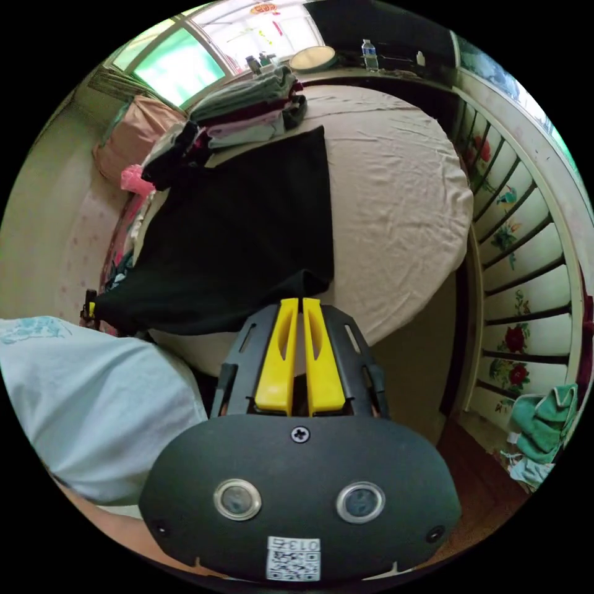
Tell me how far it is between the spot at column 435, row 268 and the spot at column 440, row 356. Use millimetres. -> 1053 millimetres
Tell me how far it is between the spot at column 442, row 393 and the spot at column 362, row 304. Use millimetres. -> 1215 millimetres
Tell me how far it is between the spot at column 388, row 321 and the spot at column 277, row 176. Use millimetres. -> 432 millimetres
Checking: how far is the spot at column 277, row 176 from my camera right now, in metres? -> 0.388 metres
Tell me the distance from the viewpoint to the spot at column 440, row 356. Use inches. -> 35.6 inches
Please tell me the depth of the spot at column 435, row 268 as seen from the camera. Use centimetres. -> 25.4 centimetres
